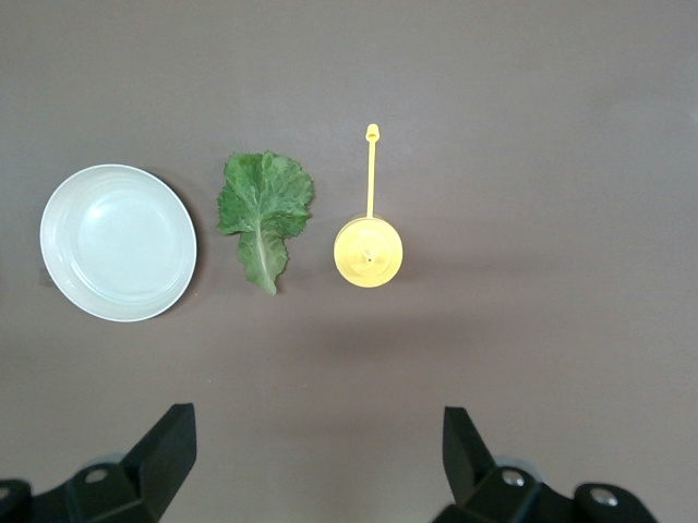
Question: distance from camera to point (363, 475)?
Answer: The z-distance from the camera to point (363, 475) is 59.0 centimeters.

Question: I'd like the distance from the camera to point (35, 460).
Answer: From where the picture was taken, point (35, 460) is about 60.1 centimeters away.

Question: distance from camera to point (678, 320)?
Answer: The depth of point (678, 320) is 54.2 centimeters.

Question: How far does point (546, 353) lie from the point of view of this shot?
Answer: Point (546, 353) appears at a camera distance of 55.4 centimeters.

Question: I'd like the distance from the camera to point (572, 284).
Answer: The camera is separated from point (572, 284) by 53.9 centimeters.

